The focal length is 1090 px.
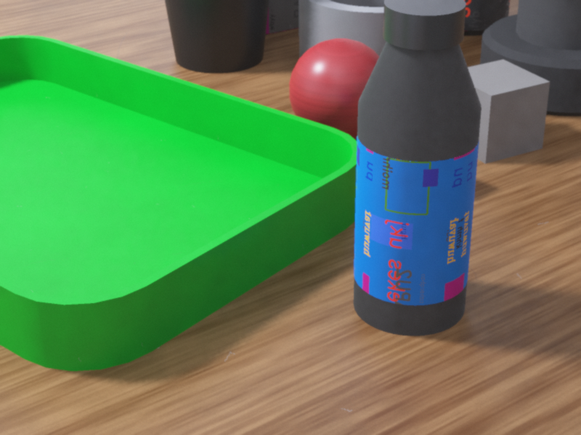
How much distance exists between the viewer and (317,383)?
1.371 ft

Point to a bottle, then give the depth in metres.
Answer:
(416, 172), 0.410 metres

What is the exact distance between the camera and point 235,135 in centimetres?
59.6

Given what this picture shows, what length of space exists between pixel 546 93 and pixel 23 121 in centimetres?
29.6

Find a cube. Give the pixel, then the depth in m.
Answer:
[509, 109], 0.578 m

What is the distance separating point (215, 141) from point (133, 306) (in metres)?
0.201

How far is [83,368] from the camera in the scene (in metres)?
0.426

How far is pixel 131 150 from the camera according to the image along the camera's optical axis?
598 millimetres

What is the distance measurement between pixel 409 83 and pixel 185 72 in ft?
1.086

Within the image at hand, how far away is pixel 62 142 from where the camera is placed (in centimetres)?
60.8

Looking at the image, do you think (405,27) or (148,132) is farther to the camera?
(148,132)

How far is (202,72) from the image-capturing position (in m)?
0.709

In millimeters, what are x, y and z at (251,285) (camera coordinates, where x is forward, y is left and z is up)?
(477, 17, -30)

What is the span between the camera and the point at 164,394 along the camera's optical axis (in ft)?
1.354

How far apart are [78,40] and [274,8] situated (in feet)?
0.455

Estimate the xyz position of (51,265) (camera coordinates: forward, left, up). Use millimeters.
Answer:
(491, 107, -22)

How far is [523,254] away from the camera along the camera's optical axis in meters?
0.502

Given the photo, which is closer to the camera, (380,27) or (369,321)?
(369,321)

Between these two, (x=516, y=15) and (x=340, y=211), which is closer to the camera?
(x=340, y=211)
